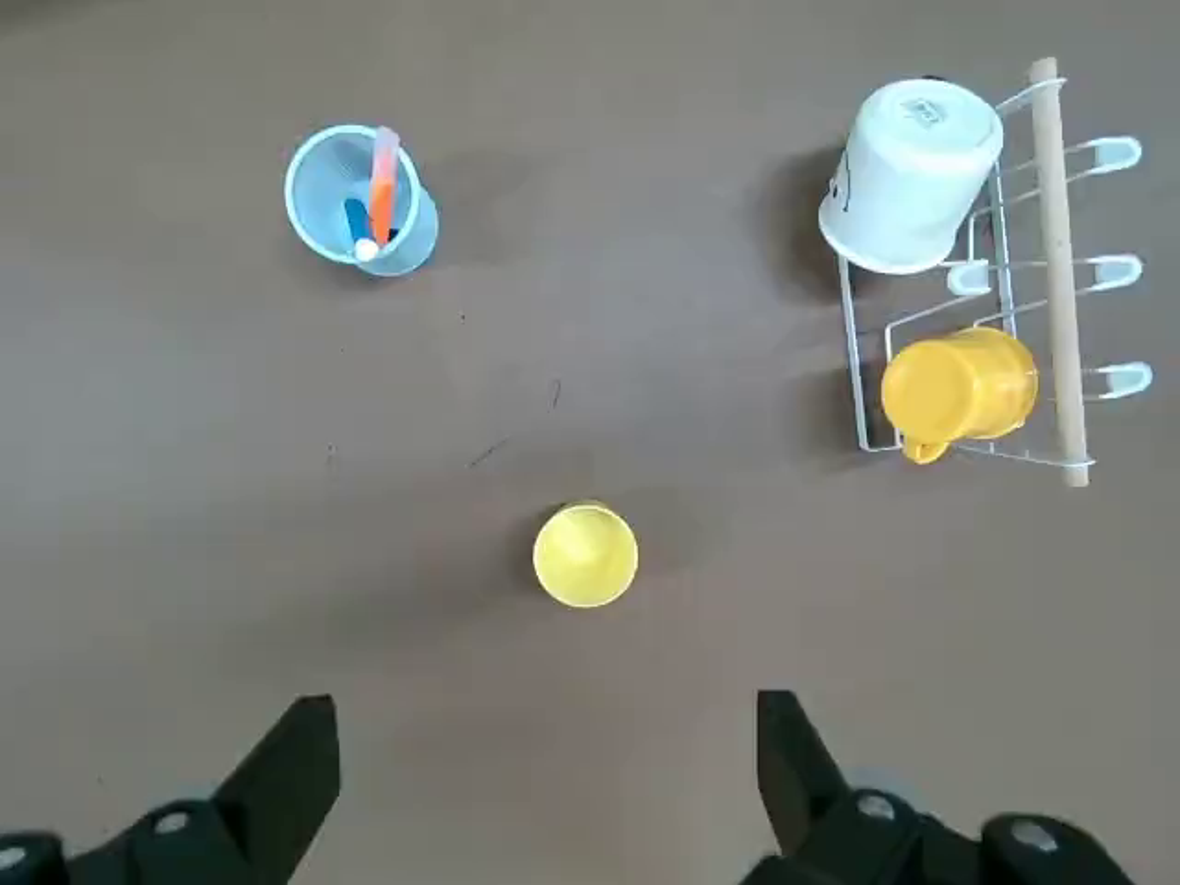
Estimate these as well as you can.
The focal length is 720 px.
Input: Was the camera aimed too far right to have the yellow IKEA cup seen at [965, 386] centred? Format: JSON
Output: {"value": "no"}
Input: If this image were split down the middle into two tiles, which tile would lack the small pale-blue tapered plastic cup seen at [329, 170], left or right? Format: JSON
Output: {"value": "right"}
Input: If the items were numbered upward starting from the bottom of the picture, which of the yellow IKEA cup seen at [965, 386] or the small pale-blue tapered plastic cup seen at [329, 170] gets the larger number? Format: JSON
Output: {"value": "the small pale-blue tapered plastic cup"}
Input: If this image were rotated 180 degrees, on which side of the small pale-blue tapered plastic cup seen at [329, 170] would the yellow IKEA cup seen at [965, 386] be, right or left? Format: JSON
Output: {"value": "left"}
Input: Scanning the photo from top to bottom, which of the yellow IKEA cup seen at [965, 386] or the small pale-blue tapered plastic cup seen at [329, 170] would you reach last? Format: JSON
Output: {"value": "the yellow IKEA cup"}
